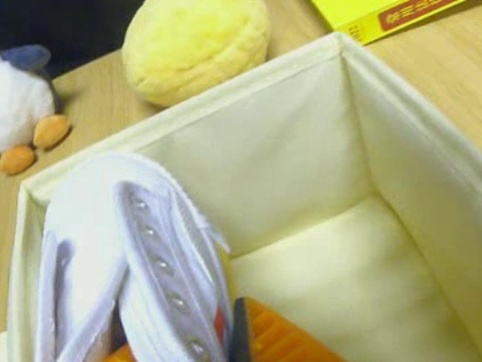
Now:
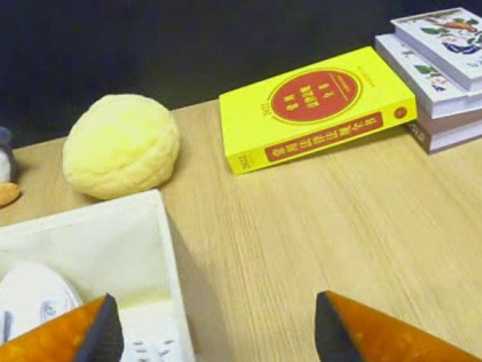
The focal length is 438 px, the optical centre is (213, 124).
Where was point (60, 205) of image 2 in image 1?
[130, 127]
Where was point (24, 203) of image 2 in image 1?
[81, 136]
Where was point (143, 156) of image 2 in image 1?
[236, 38]
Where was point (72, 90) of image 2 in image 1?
[99, 3]
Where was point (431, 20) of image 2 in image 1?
out of view
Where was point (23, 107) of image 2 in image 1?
[50, 36]
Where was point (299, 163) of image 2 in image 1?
[416, 30]
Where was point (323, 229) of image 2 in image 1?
out of view
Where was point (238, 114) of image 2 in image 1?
out of view
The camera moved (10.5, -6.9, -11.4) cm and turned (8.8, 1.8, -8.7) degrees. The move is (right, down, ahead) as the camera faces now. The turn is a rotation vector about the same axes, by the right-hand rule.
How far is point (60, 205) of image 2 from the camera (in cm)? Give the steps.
Match in image 1: (130, 127)
Lens distortion: too large to triangulate
Estimated depth: about 58.3 cm
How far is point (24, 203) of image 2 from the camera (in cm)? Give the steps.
Match in image 1: (81, 136)
Lens distortion: too large to triangulate
Estimated depth: about 60.3 cm
